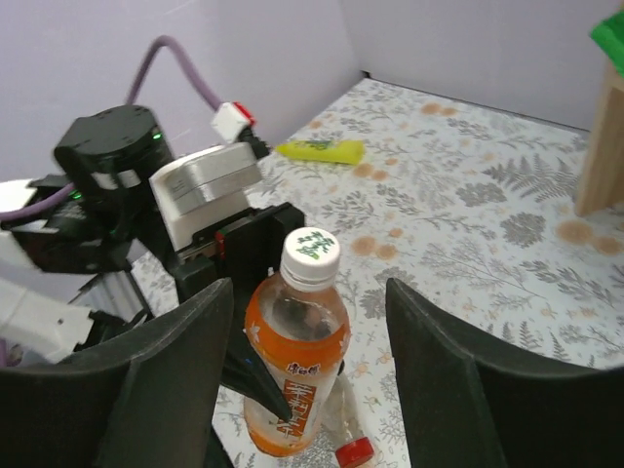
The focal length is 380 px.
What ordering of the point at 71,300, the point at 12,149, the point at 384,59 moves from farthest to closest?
the point at 384,59 > the point at 71,300 > the point at 12,149

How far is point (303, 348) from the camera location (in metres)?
0.21

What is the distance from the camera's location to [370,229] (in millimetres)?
630

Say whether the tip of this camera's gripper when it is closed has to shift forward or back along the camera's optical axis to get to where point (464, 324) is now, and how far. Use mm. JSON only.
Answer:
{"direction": "back", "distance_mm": 52}

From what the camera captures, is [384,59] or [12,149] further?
[384,59]

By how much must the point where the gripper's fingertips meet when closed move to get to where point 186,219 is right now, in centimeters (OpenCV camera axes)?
(-7.2, -3.0, 7.5)

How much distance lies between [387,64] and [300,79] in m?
0.20

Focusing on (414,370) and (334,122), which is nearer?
(414,370)

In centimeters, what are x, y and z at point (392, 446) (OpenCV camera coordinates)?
(8.9, 23.1, 42.3)

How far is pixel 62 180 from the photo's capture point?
324 millimetres

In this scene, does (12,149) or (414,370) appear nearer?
(414,370)

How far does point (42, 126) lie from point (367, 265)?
0.58m

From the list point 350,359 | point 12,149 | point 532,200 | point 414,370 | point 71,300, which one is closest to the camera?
point 414,370

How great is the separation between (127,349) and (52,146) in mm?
720

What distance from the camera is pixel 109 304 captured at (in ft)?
2.44

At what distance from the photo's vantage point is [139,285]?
74.8 cm

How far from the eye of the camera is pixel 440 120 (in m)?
0.74

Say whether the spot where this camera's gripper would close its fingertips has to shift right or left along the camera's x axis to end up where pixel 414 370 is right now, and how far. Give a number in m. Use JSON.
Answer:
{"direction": "right", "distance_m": 0.030}

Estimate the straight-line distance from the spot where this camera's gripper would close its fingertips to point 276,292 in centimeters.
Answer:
7.2

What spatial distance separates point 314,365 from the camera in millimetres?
213

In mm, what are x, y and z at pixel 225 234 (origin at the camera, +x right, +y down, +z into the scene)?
(-54, -2, 238)

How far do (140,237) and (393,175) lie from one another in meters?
0.50

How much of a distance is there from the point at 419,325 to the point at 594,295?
0.46 m

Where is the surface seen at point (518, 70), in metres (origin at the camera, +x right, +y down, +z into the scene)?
(0.353, -0.287, 0.649)

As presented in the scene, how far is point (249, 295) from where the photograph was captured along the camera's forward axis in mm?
279

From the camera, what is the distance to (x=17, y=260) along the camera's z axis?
1.041 ft

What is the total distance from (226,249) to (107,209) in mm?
114
